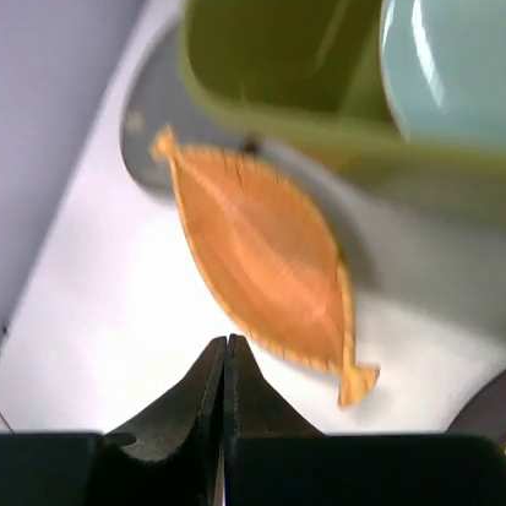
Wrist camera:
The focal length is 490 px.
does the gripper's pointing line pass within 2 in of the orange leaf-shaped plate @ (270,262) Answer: nope
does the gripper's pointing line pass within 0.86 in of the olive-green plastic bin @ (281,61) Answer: nope
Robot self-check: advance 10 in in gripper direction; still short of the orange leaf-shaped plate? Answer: nope
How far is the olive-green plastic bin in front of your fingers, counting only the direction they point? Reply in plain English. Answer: 8.8 in ahead.
